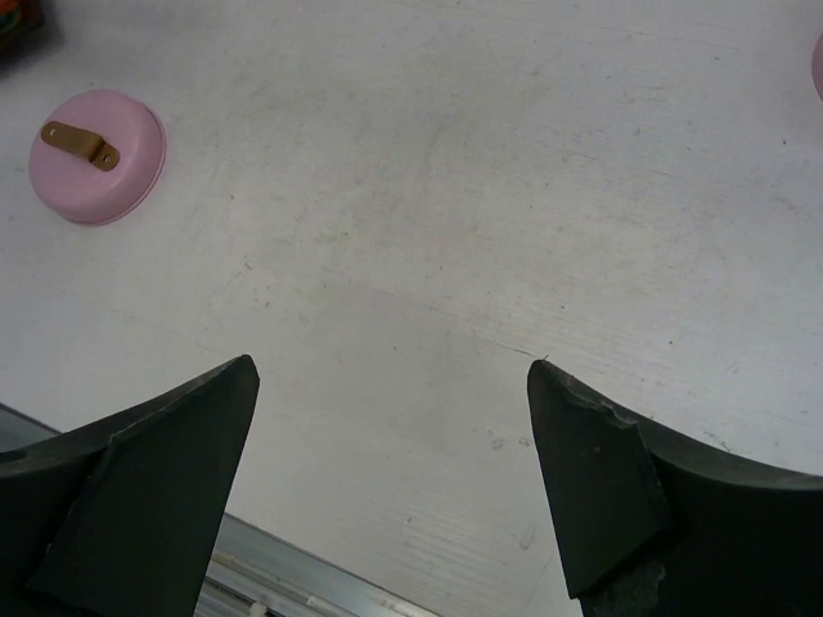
How far apart are the jaw tips and the pink dish located at (72,183)?
Around 14.2 in.

